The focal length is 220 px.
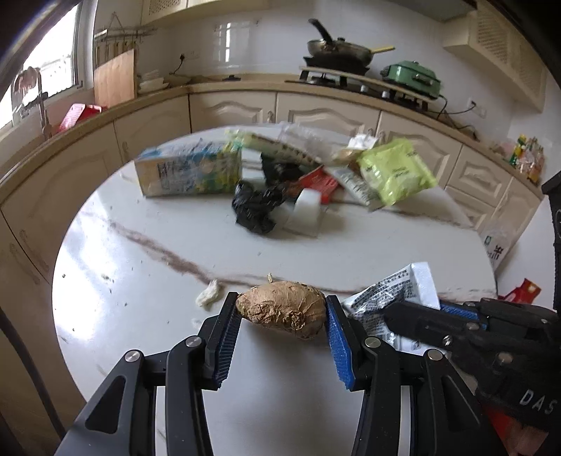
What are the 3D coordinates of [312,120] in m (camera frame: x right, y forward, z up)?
(0.128, 0.775, 0.490)

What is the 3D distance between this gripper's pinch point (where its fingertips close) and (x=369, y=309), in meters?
0.065

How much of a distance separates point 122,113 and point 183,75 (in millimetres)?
1049

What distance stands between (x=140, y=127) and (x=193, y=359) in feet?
2.572

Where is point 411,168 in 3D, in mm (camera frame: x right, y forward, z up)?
(159, 221, 91)

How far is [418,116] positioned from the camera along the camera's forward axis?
0.635 meters

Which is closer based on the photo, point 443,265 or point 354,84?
point 443,265

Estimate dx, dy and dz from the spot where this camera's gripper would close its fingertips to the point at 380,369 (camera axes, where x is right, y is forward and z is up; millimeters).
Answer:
(34, -70, -8)

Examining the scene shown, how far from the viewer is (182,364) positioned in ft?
0.205

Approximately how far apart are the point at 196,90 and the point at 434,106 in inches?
53.35

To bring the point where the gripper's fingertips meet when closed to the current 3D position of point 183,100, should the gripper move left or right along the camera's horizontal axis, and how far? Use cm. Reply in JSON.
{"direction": "left", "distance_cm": 41.0}

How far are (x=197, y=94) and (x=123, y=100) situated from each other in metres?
0.338

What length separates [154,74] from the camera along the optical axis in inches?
31.97

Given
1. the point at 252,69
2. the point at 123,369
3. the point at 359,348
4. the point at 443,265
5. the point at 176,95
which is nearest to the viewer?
the point at 123,369

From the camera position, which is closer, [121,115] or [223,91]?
[121,115]

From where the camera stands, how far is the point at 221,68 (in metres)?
1.083

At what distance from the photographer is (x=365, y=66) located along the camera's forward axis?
69.2cm

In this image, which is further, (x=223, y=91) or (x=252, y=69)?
(x=252, y=69)

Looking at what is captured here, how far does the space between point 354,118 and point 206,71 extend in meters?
1.119

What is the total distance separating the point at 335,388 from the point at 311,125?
0.884m

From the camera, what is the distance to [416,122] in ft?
2.145

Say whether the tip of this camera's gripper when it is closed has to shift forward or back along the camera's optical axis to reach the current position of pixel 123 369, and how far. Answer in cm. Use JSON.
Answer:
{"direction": "back", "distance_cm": 7.7}

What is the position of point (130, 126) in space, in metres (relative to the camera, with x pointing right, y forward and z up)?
(-0.480, 0.509, 0.373)

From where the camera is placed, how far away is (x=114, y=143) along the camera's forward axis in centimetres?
47.2

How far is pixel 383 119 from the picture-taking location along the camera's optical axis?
2.279 feet

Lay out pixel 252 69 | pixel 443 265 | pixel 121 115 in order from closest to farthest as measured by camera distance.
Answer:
pixel 443 265
pixel 121 115
pixel 252 69

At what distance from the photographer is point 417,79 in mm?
578
